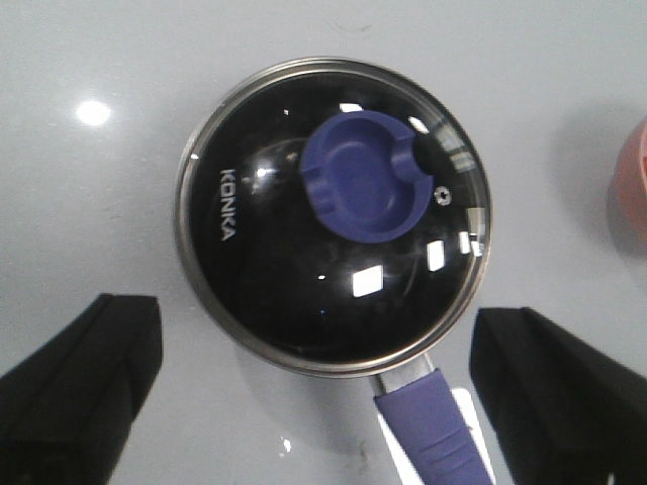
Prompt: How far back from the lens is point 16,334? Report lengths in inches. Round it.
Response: 12 inches

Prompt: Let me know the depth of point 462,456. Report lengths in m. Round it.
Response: 0.24 metres

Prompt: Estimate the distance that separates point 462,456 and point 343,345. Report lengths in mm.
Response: 76 millimetres

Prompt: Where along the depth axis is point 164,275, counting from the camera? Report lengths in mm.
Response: 325 millimetres

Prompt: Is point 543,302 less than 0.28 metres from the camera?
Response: No

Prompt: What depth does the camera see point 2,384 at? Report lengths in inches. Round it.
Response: 3 inches

